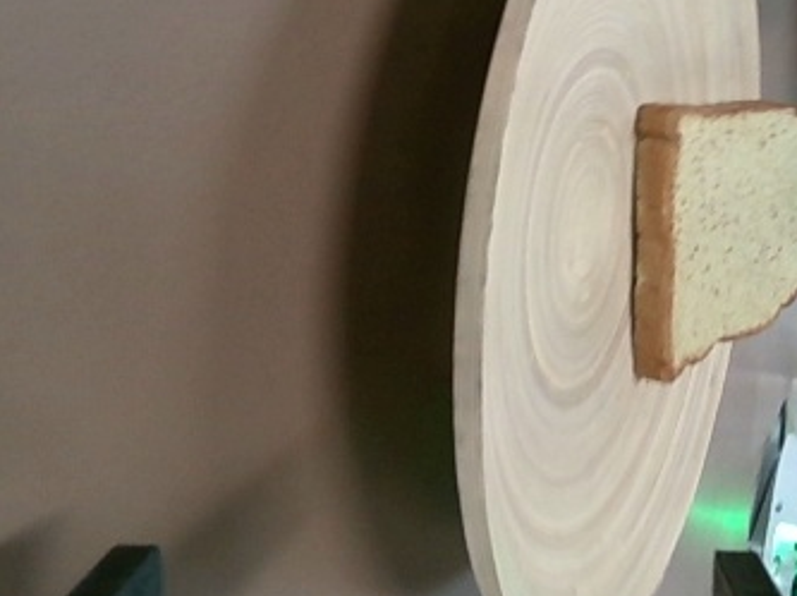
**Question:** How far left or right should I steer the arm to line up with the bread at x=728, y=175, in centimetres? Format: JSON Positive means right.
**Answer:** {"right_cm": 10.5}

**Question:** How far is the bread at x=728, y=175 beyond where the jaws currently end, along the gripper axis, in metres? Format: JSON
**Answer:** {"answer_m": 0.227}

